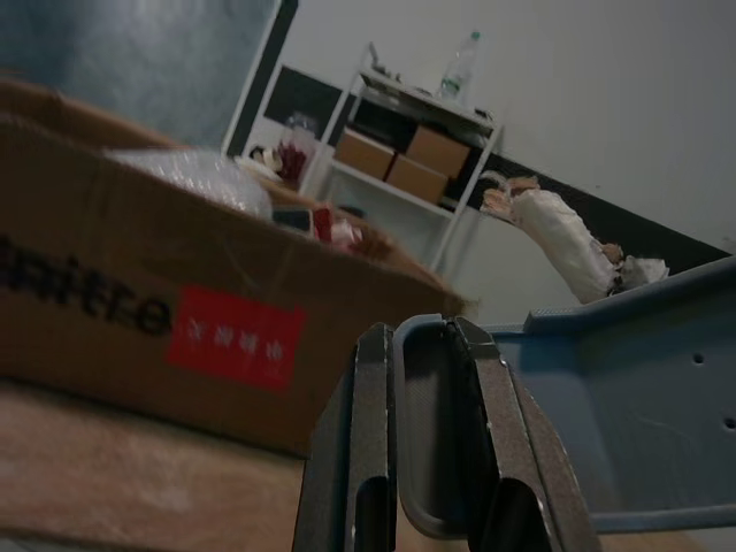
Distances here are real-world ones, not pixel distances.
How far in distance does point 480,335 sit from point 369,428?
1.23 inches

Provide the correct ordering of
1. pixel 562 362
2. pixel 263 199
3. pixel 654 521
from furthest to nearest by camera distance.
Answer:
pixel 263 199 > pixel 562 362 > pixel 654 521

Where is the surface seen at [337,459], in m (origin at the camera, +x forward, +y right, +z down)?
(0.067, -0.005, 0.027)

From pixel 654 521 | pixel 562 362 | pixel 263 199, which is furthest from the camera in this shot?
pixel 263 199

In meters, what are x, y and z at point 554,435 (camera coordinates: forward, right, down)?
(0.069, 0.027, 0.024)

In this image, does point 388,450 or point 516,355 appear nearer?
point 388,450

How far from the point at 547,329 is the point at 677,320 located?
0.030m

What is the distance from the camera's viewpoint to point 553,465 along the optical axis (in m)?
0.064

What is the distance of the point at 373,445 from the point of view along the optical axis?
0.217ft

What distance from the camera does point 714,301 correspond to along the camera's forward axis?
0.358 feet

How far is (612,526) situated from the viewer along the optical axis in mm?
87

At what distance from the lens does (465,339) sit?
8.8 centimetres

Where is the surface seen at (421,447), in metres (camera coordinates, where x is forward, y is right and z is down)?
(0.095, 0.010, 0.035)

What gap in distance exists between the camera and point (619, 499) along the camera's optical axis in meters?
0.100

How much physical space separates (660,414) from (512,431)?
58mm

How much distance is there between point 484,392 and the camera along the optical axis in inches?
2.91

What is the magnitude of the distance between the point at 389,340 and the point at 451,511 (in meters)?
0.034

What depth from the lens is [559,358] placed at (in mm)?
123

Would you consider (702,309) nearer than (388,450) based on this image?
No

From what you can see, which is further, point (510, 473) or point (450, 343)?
point (450, 343)

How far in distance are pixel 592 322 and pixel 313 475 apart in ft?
0.290

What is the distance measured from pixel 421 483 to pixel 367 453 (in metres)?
0.032

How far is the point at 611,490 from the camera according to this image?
0.102 meters
